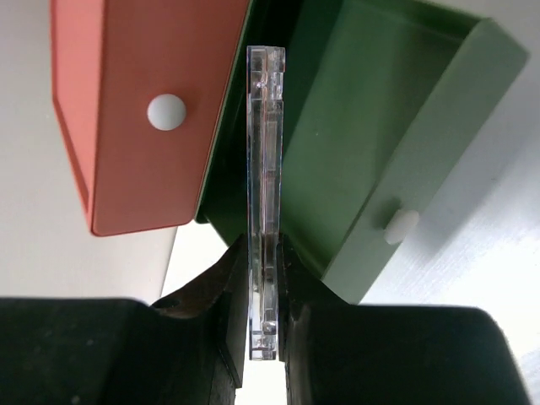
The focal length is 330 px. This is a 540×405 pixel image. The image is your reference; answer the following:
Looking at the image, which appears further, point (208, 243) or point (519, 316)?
point (208, 243)

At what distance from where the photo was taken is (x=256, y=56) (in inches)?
4.18

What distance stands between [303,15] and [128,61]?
14.1 centimetres

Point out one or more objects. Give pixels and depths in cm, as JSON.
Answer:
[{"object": "open green drawer", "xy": [346, 160], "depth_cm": 22.9}]

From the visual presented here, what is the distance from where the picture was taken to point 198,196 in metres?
0.247

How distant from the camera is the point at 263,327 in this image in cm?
13.6

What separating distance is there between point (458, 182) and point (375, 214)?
0.422ft

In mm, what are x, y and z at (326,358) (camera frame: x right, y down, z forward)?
(5, 15, 31)

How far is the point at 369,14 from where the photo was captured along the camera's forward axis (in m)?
0.204

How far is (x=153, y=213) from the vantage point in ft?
0.761

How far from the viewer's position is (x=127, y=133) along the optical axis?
0.188m

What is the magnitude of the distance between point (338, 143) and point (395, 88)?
5.3 cm

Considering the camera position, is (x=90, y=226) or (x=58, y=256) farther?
(x=58, y=256)

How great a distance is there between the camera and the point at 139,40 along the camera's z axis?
16.3cm

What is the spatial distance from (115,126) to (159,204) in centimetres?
6.6

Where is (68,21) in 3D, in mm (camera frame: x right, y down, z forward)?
(-151, -129, 236)

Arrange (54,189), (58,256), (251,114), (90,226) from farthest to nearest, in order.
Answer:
(58,256) > (54,189) > (90,226) > (251,114)

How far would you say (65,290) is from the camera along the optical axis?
2.057 ft
